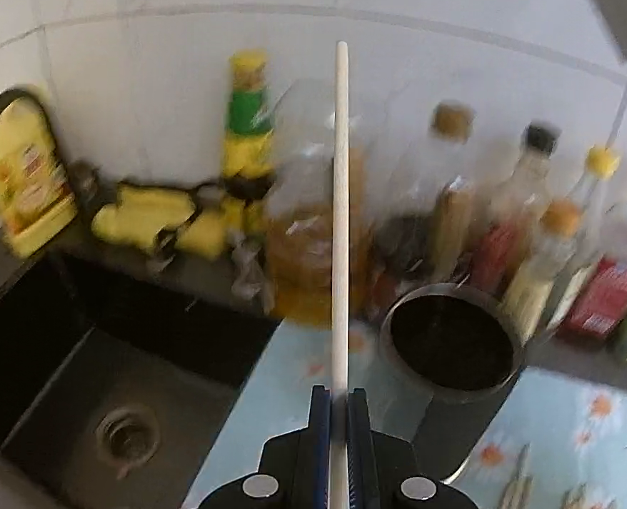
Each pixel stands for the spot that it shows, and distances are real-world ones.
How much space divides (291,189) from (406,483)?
404mm

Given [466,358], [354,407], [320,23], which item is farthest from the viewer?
[320,23]

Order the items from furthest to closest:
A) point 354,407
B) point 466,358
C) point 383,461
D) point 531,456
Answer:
point 531,456 > point 466,358 > point 354,407 > point 383,461

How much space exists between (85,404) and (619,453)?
747 millimetres

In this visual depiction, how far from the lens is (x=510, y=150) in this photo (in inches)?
16.83

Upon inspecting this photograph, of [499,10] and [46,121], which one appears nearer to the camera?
[499,10]

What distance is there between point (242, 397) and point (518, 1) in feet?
1.558

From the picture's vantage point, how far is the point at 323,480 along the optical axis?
8.1 centimetres

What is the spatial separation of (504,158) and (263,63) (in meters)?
0.275

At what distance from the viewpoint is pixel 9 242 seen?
576 mm

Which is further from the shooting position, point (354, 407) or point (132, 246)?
point (132, 246)

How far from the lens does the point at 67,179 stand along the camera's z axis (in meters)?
0.544

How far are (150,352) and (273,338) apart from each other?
12.07 inches

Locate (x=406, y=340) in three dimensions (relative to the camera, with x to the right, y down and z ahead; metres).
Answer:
(0.072, 0.066, 0.331)

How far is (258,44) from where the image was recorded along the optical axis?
46.0 centimetres

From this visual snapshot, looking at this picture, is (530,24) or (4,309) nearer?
(530,24)

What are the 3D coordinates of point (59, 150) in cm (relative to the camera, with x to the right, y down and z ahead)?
(-34.4, -14.6, 51.5)

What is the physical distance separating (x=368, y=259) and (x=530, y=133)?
0.208m

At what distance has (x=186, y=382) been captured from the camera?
65.2cm

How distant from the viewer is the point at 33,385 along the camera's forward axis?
1.957 feet

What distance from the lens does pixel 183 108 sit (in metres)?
0.551

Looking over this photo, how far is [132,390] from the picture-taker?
2.092 ft

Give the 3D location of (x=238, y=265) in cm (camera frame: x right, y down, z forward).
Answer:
(-9.0, 1.3, 52.2)
